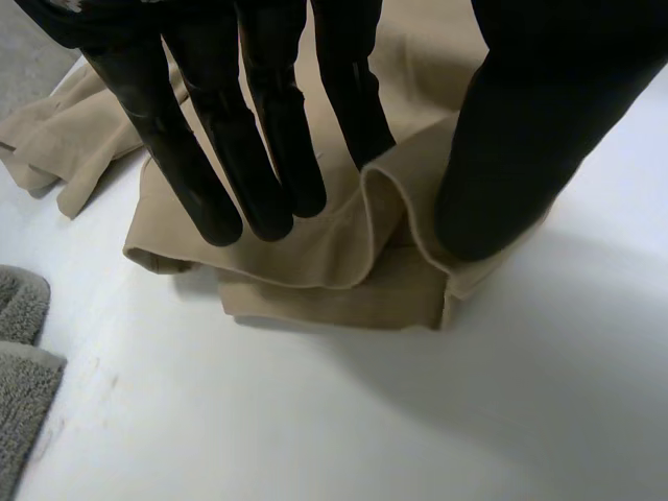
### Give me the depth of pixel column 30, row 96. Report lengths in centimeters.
60.8cm.

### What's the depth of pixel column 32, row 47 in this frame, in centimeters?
59.5cm.

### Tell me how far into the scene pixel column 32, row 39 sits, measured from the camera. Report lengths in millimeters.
592mm.

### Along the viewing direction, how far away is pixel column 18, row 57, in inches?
23.1in.

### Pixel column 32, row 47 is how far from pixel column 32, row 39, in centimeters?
1.1cm.

